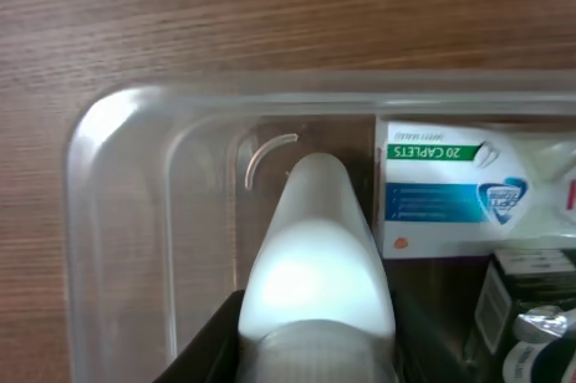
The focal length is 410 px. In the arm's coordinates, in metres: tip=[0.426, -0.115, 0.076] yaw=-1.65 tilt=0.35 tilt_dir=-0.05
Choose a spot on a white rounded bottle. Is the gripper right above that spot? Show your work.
White rounded bottle: pixel (320, 259)
Spot straight below the gripper: (316, 310)
Error right in the picture ≈ 0.001 m
Error up in the picture ≈ 0.017 m
Picture right, in the arm's axes = (cos(yaw), sin(yaw)) = (cos(-1.65), sin(-1.65)) = (-0.079, -0.997)
Picture up, in the arm's axes = (-sin(yaw), cos(yaw)) = (0.997, -0.079)
Move = error right * picture right + error up * picture up = 0.001 * (-0.079, -0.997) + 0.017 * (0.997, -0.079) = (0.017, -0.002) m
New position = tip + move = (0.426, -0.115) + (0.017, -0.002) = (0.443, -0.117) m
Distance to move = sqrt(0.017^2 + (-0.002)^2) = 0.017 m
Lined up (within 0.02 m)? 0.017 < 0.02, so yes
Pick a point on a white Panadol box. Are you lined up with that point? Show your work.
White Panadol box: pixel (520, 179)
Spot straight below the gripper: (316, 310)
Error right in the picture ≈ 0.072 m
Error up in the picture ≈ 0.025 m
Picture right, in the arm's axes = (cos(yaw), sin(yaw)) = (cos(-1.65), sin(-1.65)) = (-0.079, -0.997)
Picture up, in the arm's axes = (-sin(yaw), cos(yaw)) = (0.997, -0.079)
Move = error right * picture right + error up * picture up = 0.072 * (-0.079, -0.997) + 0.025 * (0.997, -0.079) = (0.019, -0.074) m
New position = tip + move = (0.426, -0.115) + (0.019, -0.074) = (0.445, -0.189) m
Distance to move = sqrt(0.019^2 + (-0.074)^2) = 0.076 m
Lined up (within 0.02 m)? 0.076 >= 0.02, so no
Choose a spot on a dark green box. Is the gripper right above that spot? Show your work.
Dark green box: pixel (570, 285)
Spot straight below the gripper: (316, 310)
Error right in the picture ≈ 0.086 m
Error up in the picture ≈ -0.010 m, ignoring height (the point only appears above the landing spot because of the viewpoint)
Picture right, in the arm's axes = (cos(yaw), sin(yaw)) = (cos(-1.65), sin(-1.65)) = (-0.079, -0.997)
Picture up, in the arm's axes = (-sin(yaw), cos(yaw)) = (0.997, -0.079)
Move = error right * picture right + error up * picture up = 0.086 * (-0.079, -0.997) + (-0.010) * (0.997, -0.079) = (-0.017, -0.085) m
New position = tip + move = (0.426, -0.115) + (-0.017, -0.085) = (0.409, -0.200) m
Distance to move = sqrt((-0.017)^2 + (-0.085)^2) = 0.087 m
Lined up (within 0.02 m)? 0.087 >= 0.02, so no
